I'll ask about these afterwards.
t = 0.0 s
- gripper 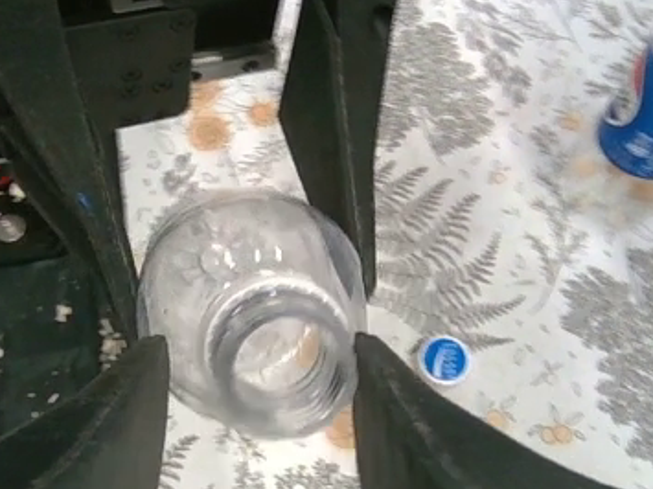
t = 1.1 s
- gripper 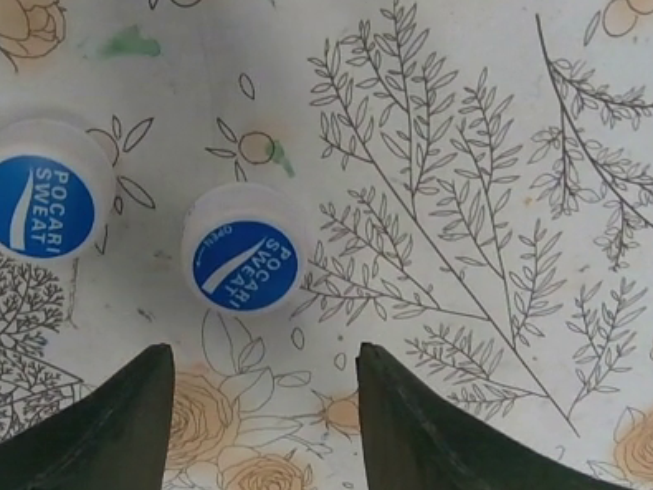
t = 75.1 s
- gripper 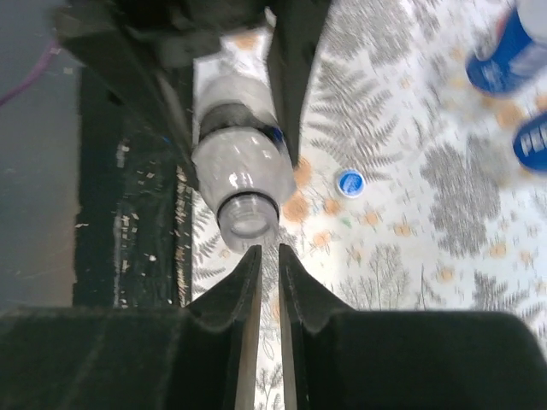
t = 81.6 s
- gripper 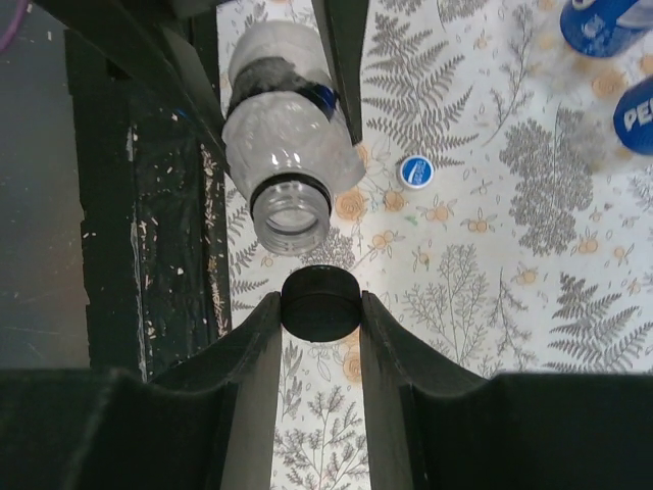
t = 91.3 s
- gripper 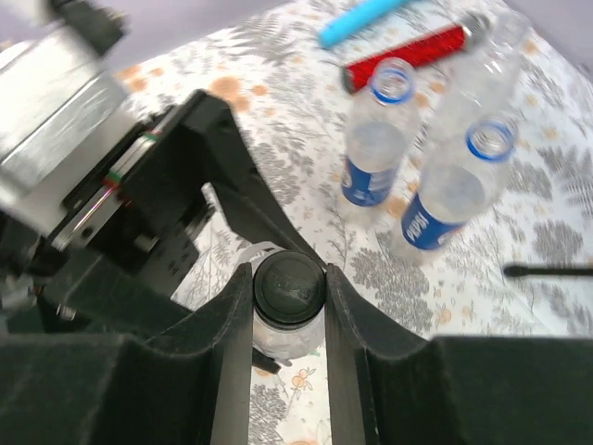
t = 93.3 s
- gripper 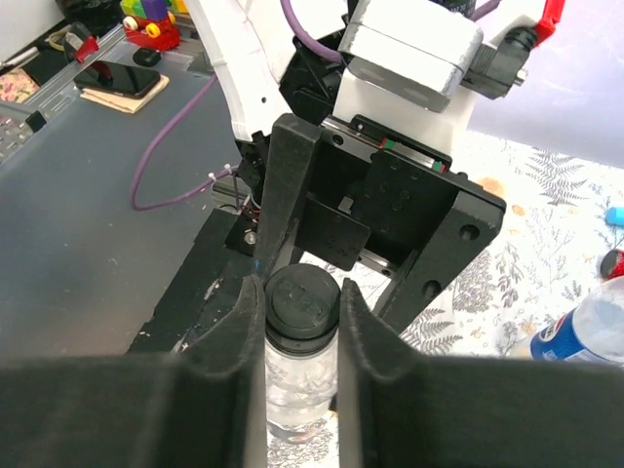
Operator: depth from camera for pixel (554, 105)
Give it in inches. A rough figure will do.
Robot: Depth: 25 in.
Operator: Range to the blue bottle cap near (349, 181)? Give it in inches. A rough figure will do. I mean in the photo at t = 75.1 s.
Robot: Around 14 in.
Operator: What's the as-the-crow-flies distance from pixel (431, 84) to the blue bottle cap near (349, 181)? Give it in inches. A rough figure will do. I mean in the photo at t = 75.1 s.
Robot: 6 in
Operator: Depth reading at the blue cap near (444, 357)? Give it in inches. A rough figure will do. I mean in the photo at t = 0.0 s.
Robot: I'd say 16 in.
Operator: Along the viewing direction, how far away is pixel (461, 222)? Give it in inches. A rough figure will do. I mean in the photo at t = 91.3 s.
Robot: 12 in from the camera.
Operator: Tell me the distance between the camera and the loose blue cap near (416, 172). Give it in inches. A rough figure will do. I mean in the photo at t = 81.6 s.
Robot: The camera is 14 in from the loose blue cap near (416, 172).
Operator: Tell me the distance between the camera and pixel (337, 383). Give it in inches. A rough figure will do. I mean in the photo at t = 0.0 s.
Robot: About 6 in from the camera.
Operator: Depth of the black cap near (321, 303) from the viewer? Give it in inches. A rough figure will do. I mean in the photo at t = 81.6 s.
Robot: Estimated at 5 in.
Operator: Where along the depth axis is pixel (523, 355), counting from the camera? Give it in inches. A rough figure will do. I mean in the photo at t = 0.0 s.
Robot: Pixel (523, 355) sits about 17 in away.
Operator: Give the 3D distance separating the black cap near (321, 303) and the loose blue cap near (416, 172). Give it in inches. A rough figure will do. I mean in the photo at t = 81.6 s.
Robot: The distance is about 9 in.
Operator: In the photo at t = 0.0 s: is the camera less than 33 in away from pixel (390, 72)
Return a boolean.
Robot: true
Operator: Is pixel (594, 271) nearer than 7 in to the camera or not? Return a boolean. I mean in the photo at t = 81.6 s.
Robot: false
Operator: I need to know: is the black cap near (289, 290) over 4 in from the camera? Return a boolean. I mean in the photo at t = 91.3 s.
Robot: true
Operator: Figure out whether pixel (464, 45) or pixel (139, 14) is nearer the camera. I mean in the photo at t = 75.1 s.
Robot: The closer one is pixel (139, 14).
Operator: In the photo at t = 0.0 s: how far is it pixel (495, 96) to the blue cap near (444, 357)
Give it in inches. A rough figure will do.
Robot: I get 8 in.
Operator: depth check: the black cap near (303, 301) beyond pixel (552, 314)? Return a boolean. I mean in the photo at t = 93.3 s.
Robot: false
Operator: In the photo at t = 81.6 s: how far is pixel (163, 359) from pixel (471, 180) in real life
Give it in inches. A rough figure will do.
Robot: Straight line: 13 in.
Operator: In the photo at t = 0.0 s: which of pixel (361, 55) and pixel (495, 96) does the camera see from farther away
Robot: Pixel (495, 96) is further away.
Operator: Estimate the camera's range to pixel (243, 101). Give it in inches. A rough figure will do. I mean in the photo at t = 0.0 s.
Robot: Roughly 20 in from the viewpoint.
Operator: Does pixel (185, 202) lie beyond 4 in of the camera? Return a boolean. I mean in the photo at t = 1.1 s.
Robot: true
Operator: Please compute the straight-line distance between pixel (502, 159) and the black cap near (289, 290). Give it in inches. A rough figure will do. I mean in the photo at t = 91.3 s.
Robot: That's roughly 7 in.
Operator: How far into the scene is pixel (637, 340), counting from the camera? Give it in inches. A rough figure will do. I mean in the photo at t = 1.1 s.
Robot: About 8 in.
